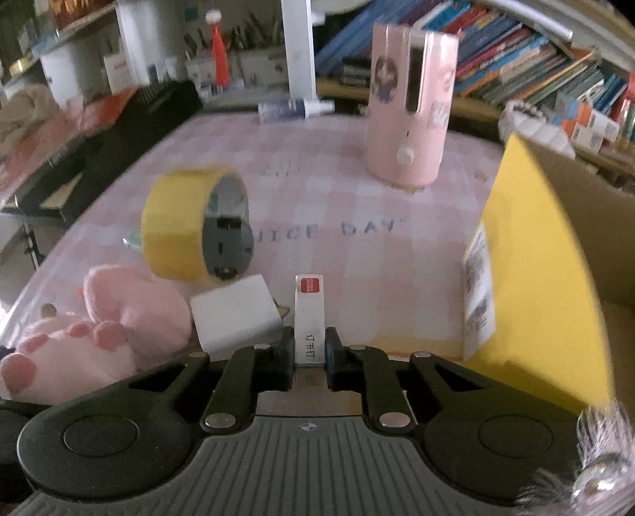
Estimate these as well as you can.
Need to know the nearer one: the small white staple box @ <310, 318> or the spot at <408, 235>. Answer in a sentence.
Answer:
Of the small white staple box @ <310, 318> and the spot at <408, 235>, the shallower in depth is the small white staple box @ <310, 318>.
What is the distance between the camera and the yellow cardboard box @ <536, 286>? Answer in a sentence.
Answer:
Measured from the camera, the yellow cardboard box @ <536, 286> is 9.4 cm away.
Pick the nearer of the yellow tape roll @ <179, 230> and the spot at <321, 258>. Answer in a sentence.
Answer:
Comparing how far the yellow tape roll @ <179, 230> and the spot at <321, 258> are from the camera, the nearer is the yellow tape roll @ <179, 230>.
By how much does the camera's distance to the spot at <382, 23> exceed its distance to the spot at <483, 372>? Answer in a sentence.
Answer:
The spot at <382, 23> is more remote from the camera than the spot at <483, 372> by 23.6 cm.
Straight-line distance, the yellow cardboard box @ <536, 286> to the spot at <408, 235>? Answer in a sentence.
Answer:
The straight-line distance between the yellow cardboard box @ <536, 286> and the spot at <408, 235> is 15.3 cm.
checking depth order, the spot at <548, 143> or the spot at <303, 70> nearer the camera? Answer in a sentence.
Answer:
Weighing the spot at <548, 143> against the spot at <303, 70> for camera distance, the nearer is the spot at <548, 143>.
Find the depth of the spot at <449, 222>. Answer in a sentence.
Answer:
The camera is separated from the spot at <449, 222> by 25.3 cm.
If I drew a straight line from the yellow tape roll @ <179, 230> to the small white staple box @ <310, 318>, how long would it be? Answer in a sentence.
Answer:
The distance of the yellow tape roll @ <179, 230> from the small white staple box @ <310, 318> is about 8.9 cm.
